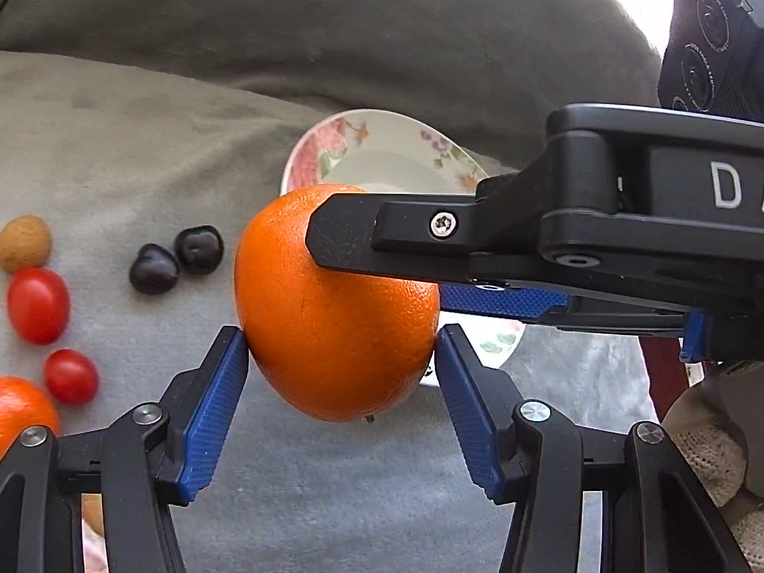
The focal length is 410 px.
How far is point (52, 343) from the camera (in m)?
0.145
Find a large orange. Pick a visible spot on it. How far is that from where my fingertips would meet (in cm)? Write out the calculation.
Where the fingertips would meet: at (342, 333), depth ~ 13.1 cm
Large orange: at (342, 344), depth ~ 9.9 cm
Ahead = object depth - fingertip depth = 9.9 - 13.1 = -3.2 cm
Right of the fingertips ~ 0.0 cm
Down from the fingertips ~ -0.5 cm
Total distance = sqrt(ahead**2 + right**2 + down**2) = sqrt((-3.2)**2 + 0.0**2 + (-0.5)**2) = 3.2 cm
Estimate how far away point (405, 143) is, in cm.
28.1
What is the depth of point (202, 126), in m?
0.234
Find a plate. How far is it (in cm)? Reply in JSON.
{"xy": [371, 149], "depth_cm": 26.7}
